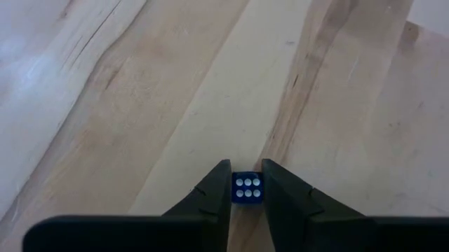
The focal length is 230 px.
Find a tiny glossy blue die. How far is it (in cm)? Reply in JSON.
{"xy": [247, 186], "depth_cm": 10.2}
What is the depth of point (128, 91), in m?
0.120
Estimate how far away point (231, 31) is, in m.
0.128
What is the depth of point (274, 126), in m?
0.116
